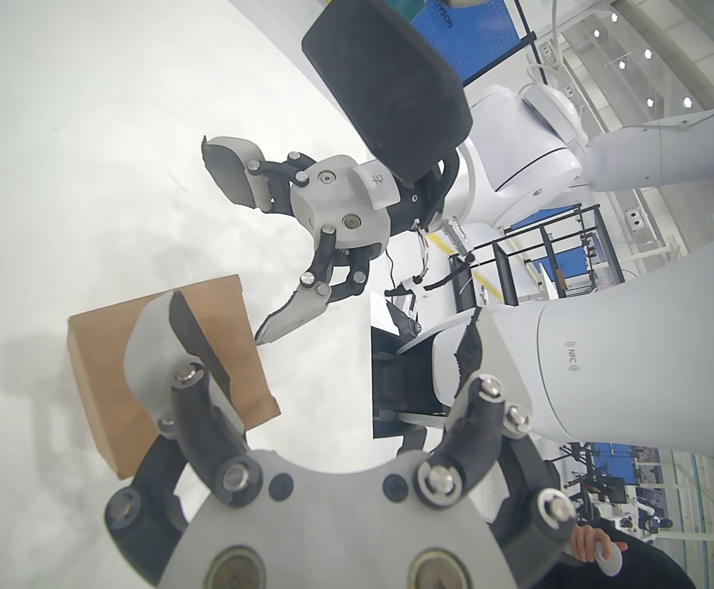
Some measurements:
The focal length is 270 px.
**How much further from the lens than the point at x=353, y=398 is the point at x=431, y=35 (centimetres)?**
181 cm

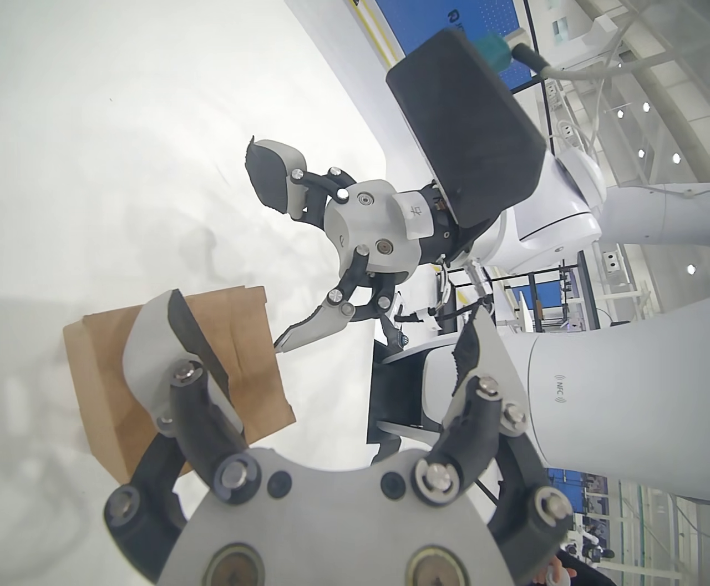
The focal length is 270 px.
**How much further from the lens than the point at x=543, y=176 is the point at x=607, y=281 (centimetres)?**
404 cm

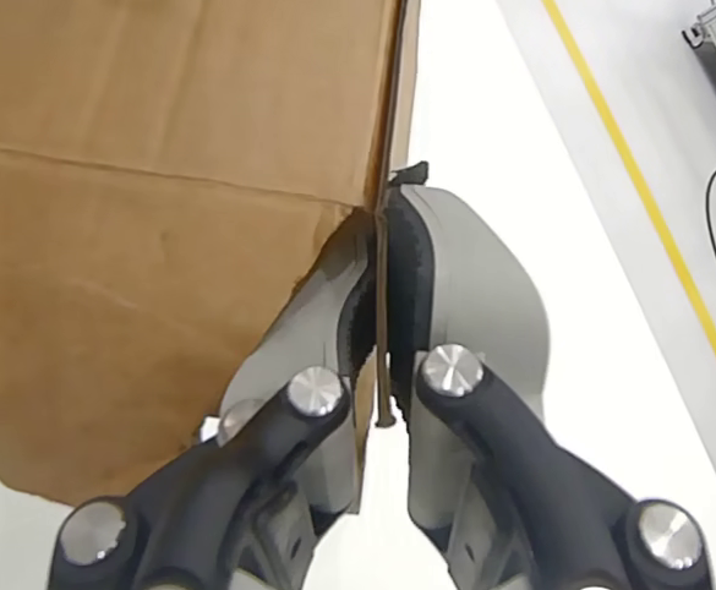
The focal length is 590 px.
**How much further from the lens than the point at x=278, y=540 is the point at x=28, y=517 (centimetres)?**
17 cm

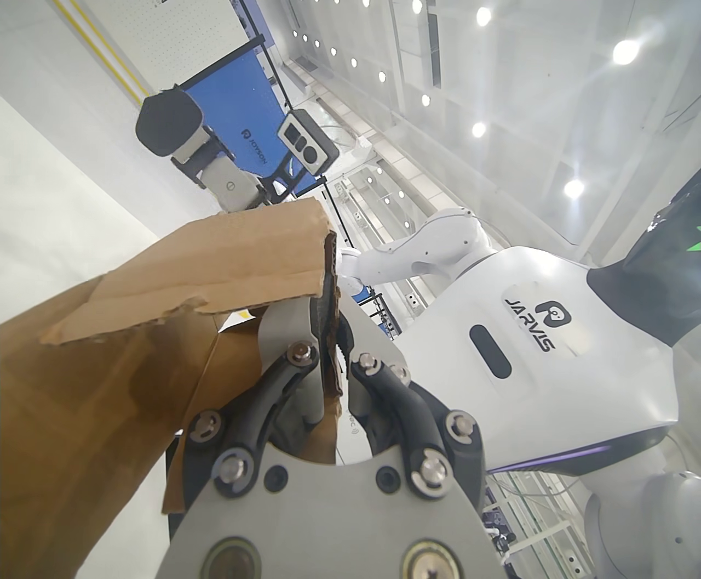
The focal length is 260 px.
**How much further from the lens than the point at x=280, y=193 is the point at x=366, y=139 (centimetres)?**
584 cm

